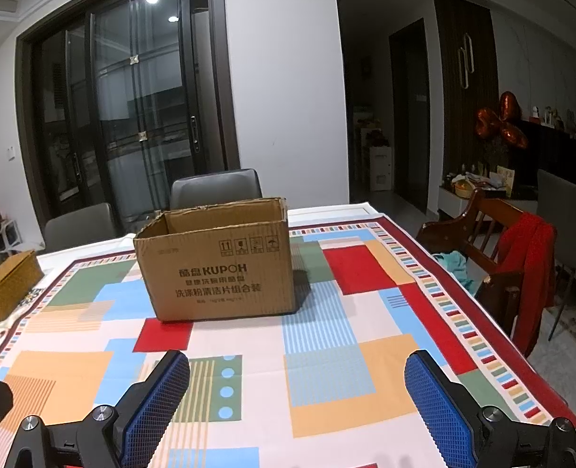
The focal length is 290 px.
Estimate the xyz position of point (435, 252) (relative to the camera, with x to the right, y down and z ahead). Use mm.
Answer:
(477, 49, 858)

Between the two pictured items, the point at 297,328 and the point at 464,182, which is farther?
the point at 464,182

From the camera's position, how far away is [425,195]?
2825 mm

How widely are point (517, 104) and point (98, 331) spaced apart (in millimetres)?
3286

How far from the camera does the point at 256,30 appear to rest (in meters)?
1.269

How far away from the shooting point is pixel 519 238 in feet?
1.907

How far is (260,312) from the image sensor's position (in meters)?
0.438

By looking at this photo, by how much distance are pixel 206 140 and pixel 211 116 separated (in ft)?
0.468

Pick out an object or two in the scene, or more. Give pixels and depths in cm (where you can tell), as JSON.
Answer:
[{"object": "woven lidded basket", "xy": [6, 292]}, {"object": "open brown cardboard box", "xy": [220, 269], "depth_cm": 40.7}, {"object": "patchwork tablecloth", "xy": [330, 396], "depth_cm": 29.3}, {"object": "red garment", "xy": [535, 266], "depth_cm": 50.1}]

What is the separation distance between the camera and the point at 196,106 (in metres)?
1.495

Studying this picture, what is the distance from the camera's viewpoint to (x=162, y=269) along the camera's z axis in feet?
1.327

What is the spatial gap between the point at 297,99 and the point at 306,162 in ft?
1.164

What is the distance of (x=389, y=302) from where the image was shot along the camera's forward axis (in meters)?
0.444

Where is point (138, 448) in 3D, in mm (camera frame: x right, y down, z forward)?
(-43, 58, 57)

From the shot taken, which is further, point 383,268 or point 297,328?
point 383,268

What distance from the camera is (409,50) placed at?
2604 mm

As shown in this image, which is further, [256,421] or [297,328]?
[297,328]

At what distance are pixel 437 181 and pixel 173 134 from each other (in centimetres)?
231.1
